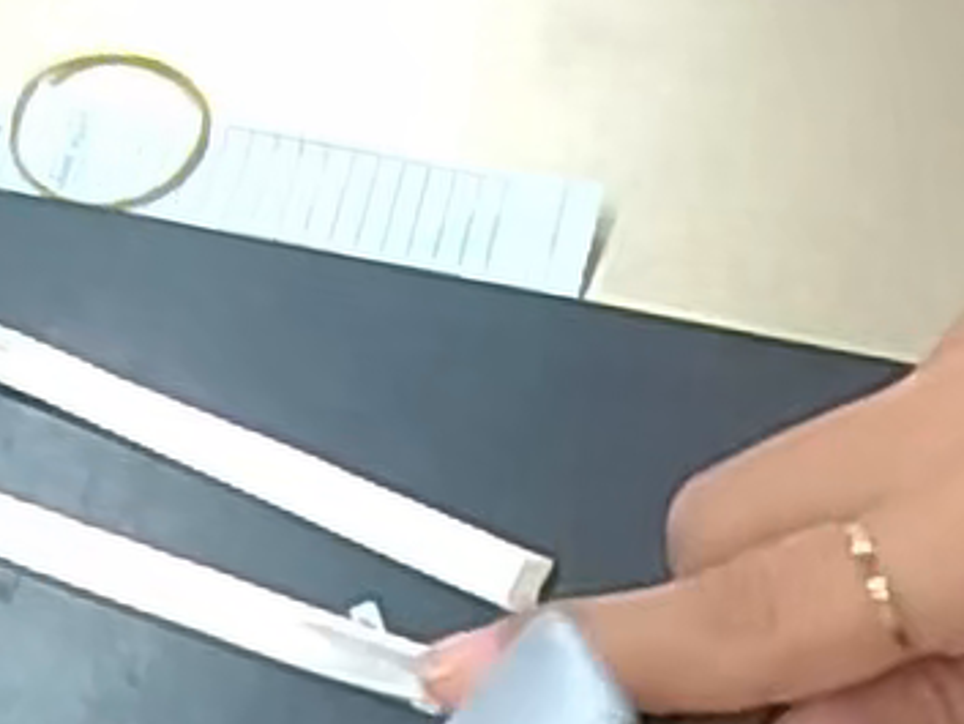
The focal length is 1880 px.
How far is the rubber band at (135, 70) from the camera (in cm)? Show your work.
Edge pixels: (5, 131), (215, 131)
Physical size ≈ 4.8 cm
Size in the image = 215 - 5 = 210 px
Distance = focal length * physical size / size in the image = 1880 * 4.8 / 210 = 43.0 cm
